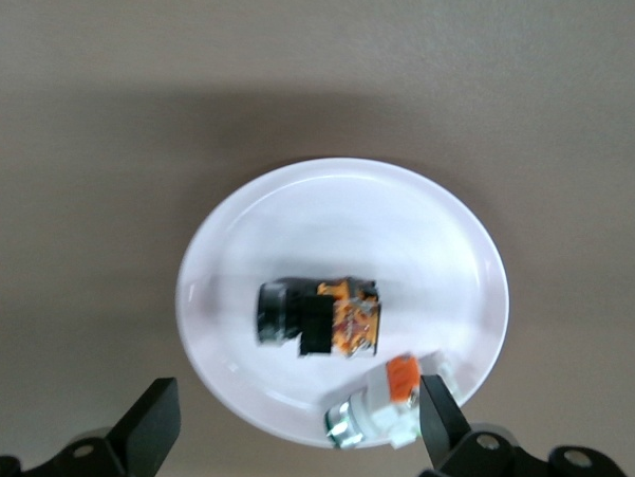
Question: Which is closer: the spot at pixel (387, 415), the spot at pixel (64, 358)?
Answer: The spot at pixel (387, 415)

